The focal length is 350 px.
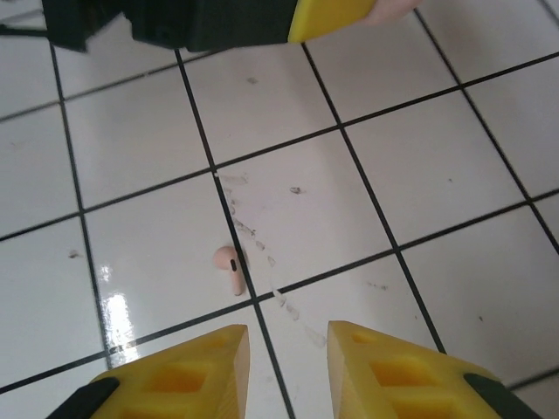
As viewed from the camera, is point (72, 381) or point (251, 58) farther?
point (251, 58)

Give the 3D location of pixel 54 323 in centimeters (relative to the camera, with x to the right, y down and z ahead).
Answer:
(-14.9, 7.3, 22.6)

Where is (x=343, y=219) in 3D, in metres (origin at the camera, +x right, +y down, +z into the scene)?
(0.044, 0.004, 0.238)

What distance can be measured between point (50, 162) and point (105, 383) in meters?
0.254

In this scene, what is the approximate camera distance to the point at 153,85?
10.86 inches

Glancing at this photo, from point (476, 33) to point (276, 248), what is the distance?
0.240m

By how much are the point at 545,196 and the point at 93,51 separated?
36.7 cm

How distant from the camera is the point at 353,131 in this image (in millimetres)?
257

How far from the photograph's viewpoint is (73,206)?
0.817 feet

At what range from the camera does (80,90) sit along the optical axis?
27.8cm

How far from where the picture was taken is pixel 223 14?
11.3 cm

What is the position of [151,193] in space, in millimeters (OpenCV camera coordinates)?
(-93, -14, 249)

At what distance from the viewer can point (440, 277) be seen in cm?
22.5

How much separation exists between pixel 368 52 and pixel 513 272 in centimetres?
19.5

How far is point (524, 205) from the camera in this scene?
0.237 metres

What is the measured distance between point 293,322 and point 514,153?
0.198 m

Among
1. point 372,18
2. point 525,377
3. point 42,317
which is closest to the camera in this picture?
point 372,18

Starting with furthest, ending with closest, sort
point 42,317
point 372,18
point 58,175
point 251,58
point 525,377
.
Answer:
point 251,58 > point 58,175 > point 42,317 > point 525,377 > point 372,18

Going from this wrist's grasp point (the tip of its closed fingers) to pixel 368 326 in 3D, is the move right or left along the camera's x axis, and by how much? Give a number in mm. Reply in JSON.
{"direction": "right", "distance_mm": 54}

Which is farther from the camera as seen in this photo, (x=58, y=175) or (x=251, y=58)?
(x=251, y=58)

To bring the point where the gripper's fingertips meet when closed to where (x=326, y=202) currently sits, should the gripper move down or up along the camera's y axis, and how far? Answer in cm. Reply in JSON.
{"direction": "up", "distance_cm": 4.2}

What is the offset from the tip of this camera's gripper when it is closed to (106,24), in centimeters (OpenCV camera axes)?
(-5.7, -9.4, 1.5)

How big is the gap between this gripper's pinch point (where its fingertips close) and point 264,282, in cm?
13.6

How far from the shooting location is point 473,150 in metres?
0.249

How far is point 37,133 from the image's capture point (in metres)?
0.268

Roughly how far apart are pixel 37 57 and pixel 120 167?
13.5cm

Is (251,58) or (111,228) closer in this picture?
(111,228)
